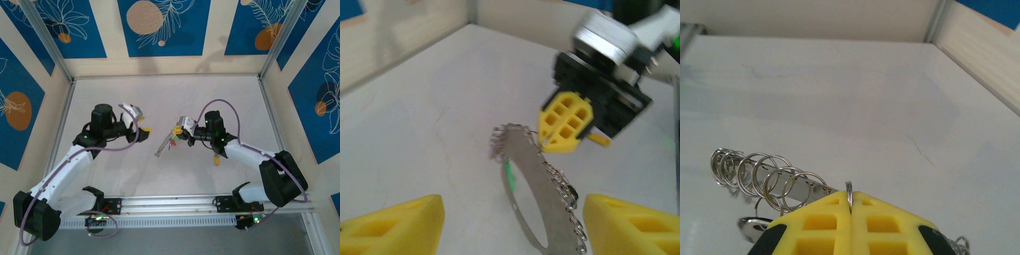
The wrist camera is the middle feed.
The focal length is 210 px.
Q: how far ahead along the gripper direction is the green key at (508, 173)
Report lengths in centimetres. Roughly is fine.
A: Roughly 23 centimetres.
